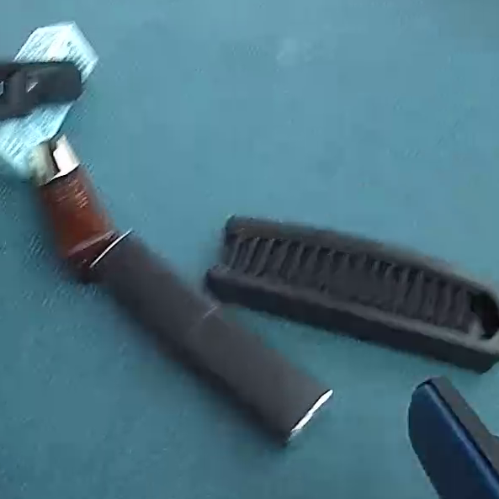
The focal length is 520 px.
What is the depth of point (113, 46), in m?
0.243
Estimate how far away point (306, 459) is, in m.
0.126
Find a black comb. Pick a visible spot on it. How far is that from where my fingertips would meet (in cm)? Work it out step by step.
Where the fingertips would meet: pixel (205, 381), depth ≈ 12.9 cm
Black comb: pixel (337, 283), depth ≈ 14.3 cm
Ahead = object depth - fingertip depth = 14.3 - 12.9 = 1.4 cm
Right of the fingertips ≈ 3.8 cm
Down from the fingertips ≈ -2.4 cm
Straight-line distance = sqrt(ahead^2 + right^2 + down^2) = sqrt(1.4^2 + 3.8^2 + (-2.4)^2) = 4.7 cm
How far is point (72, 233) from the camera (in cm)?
15.8
